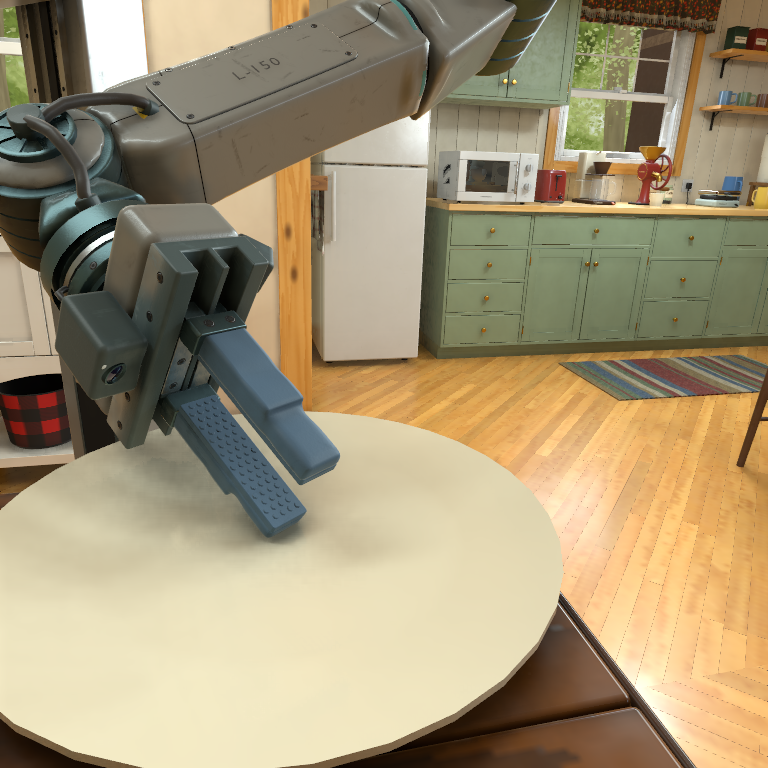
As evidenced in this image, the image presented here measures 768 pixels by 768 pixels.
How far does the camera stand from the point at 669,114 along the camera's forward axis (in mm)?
4088

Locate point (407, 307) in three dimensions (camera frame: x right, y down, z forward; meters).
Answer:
(0.131, -0.427, 3.400)

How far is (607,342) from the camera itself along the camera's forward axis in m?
3.884

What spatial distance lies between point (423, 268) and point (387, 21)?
11.330ft

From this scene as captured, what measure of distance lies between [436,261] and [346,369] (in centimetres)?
82.9

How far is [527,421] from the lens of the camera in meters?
2.780

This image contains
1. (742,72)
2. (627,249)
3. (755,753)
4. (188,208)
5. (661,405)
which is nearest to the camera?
(188,208)

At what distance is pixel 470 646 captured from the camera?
0.659 feet

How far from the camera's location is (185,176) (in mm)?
338

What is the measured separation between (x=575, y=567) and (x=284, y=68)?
1.687 metres

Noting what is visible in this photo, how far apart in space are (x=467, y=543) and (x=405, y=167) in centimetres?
312.4

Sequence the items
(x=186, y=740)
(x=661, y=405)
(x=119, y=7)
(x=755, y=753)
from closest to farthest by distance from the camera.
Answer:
1. (x=186, y=740)
2. (x=119, y=7)
3. (x=755, y=753)
4. (x=661, y=405)

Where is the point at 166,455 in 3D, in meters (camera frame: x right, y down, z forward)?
(-0.117, 0.038, 0.327)

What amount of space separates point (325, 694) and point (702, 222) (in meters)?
4.148

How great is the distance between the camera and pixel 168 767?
15.4cm

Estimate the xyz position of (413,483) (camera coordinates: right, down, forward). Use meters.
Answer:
(0.015, 0.051, 0.314)

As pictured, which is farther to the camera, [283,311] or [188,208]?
[283,311]

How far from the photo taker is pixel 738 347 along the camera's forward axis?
4129 mm

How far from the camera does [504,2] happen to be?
0.430 metres

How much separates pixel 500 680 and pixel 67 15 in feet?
2.749

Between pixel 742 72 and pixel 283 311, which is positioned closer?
pixel 283 311

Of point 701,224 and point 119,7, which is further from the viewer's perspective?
point 701,224

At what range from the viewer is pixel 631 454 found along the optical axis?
2487 millimetres
